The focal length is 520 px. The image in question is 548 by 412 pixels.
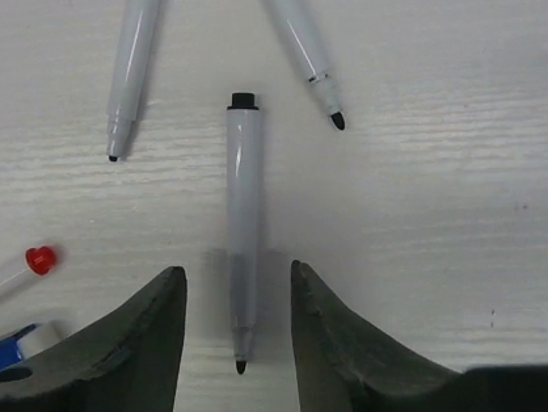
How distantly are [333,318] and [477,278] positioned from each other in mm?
80

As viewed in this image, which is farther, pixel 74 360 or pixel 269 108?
pixel 269 108

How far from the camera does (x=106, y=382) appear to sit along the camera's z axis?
0.071 m

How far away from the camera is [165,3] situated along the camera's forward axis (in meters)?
0.157

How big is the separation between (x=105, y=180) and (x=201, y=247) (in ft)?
0.123

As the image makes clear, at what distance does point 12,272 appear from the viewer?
0.168m

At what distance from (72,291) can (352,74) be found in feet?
0.374

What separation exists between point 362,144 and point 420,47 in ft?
0.108

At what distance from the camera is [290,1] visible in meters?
0.153

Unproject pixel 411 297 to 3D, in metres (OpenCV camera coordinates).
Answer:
(0.043, 0.028, 0.163)

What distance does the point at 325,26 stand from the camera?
0.510 ft

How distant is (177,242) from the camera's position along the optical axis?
16.6 cm

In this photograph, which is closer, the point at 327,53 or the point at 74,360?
the point at 74,360

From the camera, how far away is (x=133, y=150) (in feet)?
0.536

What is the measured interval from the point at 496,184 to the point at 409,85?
0.039m

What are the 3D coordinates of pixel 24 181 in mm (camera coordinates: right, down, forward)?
(-82, -8, 167)

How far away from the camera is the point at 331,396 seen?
0.072 meters

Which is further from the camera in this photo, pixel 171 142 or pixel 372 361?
pixel 171 142

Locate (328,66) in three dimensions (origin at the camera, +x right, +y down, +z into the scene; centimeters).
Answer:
(1.6, -4.1, 15.5)

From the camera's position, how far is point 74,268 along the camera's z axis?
169 millimetres

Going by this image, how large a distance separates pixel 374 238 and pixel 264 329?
0.046m
